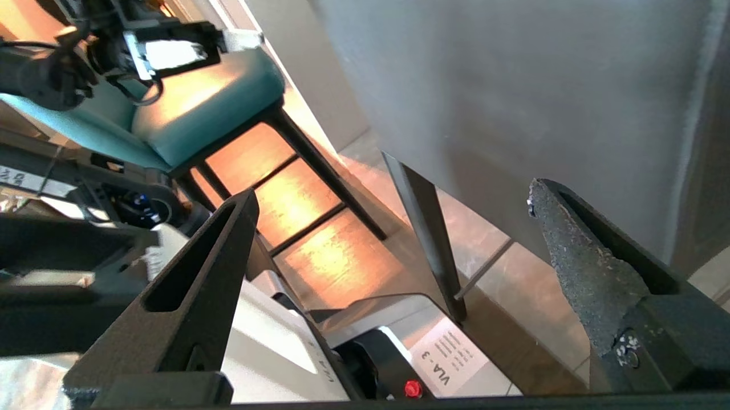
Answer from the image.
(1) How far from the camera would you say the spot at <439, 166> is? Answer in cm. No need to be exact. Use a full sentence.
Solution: The spot at <439, 166> lies at roughly 35 cm from the camera.
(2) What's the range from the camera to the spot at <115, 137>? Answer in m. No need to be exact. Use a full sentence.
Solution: From where the picture was taken, the spot at <115, 137> is about 0.67 m away.
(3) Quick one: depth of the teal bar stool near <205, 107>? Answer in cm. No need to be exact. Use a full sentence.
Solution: From the lens, the teal bar stool near <205, 107> is about 71 cm away.
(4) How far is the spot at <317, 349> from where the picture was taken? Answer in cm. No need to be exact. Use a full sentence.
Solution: Looking through the camera, the spot at <317, 349> is about 43 cm away.
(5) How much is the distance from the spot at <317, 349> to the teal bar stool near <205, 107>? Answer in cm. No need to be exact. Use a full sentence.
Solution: The 3D distance between the spot at <317, 349> and the teal bar stool near <205, 107> comes to 52 cm.
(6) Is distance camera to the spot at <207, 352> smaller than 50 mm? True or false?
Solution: False.
